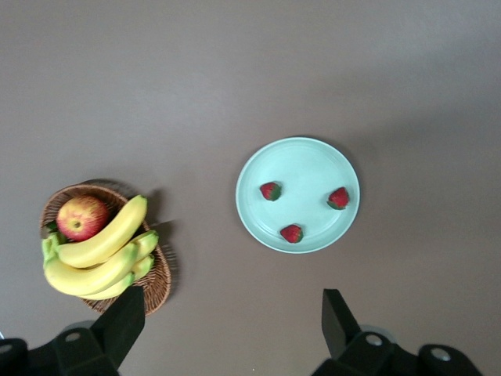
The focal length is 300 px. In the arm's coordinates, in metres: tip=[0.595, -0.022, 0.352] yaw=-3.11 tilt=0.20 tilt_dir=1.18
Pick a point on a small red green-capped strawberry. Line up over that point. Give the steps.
Small red green-capped strawberry: at (270, 189)
Where the gripper would land: (264, 172)
Offset right in the image ~ 0.011 m
Offset up in the image ~ -0.023 m
Image right, in the arm's axes = (cos(yaw), sin(yaw)) = (cos(-3.11), sin(-3.11)) = (-1.000, -0.032)
Image up, in the arm's axes = (-sin(yaw), cos(yaw)) = (0.032, -1.000)
Move = offset right * image right + offset up * image up = 0.011 * (-1.000, -0.032) + (-0.023) * (0.032, -1.000) = (-0.012, 0.023) m
Goal = tip + move = (0.595, -0.022) + (-0.012, 0.023) = (0.583, 0.001) m
Distance to move = sqrt((-0.012)**2 + 0.023**2) = 0.026 m
Lined up before the move (within 0.02 m)? 0.026 >= 0.02, so no
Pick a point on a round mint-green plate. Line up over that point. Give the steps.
Round mint-green plate: at (310, 168)
Where the gripper would land: (264, 172)
Offset right in the image ~ 0.075 m
Offset up in the image ~ 0.006 m
Image right, in the arm's axes = (cos(yaw), sin(yaw)) = (cos(-3.11), sin(-3.11)) = (-1.000, -0.032)
Image up, in the arm's axes = (-sin(yaw), cos(yaw)) = (0.032, -1.000)
Move = offset right * image right + offset up * image up = 0.075 * (-1.000, -0.032) + 0.006 * (0.032, -1.000) = (-0.075, -0.008) m
Goal = tip + move = (0.595, -0.022) + (-0.075, -0.008) = (0.520, -0.030) m
Distance to move = sqrt((-0.075)**2 + (-0.008)**2) = 0.075 m
Lined up before the move (within 0.02 m)? 0.075 >= 0.02, so no
